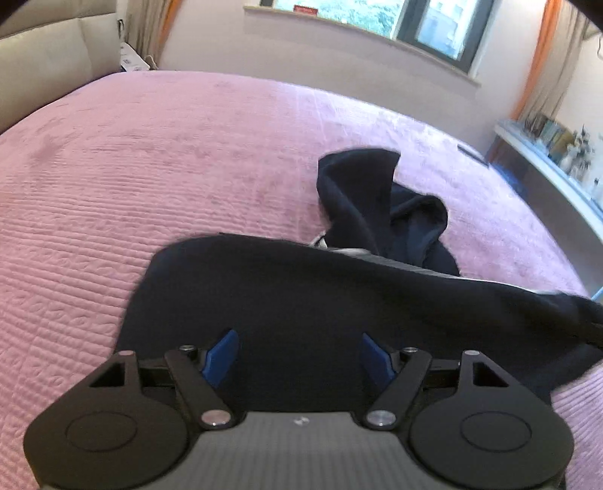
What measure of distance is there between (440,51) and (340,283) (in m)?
2.16

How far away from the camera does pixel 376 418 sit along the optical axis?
0.197 ft

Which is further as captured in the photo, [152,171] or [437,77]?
[437,77]

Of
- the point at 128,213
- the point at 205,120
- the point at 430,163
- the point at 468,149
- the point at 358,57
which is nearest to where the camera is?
the point at 128,213

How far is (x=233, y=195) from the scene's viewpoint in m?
0.38

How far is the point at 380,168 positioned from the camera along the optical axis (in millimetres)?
350

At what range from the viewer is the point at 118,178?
1.169ft

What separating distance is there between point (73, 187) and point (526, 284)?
0.81 m

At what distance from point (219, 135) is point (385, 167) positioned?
1.147ft

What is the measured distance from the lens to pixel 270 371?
6.35 inches

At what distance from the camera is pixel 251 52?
139.0 centimetres

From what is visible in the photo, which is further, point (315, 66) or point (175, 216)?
point (315, 66)

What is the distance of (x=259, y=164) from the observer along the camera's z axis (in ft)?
1.48

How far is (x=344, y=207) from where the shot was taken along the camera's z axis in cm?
31.2

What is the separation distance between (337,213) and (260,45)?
1.74 meters

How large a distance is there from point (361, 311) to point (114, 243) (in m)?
0.28

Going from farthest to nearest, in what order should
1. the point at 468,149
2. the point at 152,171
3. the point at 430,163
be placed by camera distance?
1. the point at 468,149
2. the point at 430,163
3. the point at 152,171

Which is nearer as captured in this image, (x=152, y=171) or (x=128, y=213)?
(x=128, y=213)

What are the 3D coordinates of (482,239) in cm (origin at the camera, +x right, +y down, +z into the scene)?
(35.6, -5.9, 47.1)

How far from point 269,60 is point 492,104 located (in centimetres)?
164.6

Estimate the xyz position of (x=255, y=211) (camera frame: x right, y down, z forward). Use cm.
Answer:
(-6.1, -7.6, 36.3)

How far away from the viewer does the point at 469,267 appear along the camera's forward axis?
1.286 ft

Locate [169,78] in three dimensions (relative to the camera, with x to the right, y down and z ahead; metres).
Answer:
(-0.537, -0.772, 0.853)
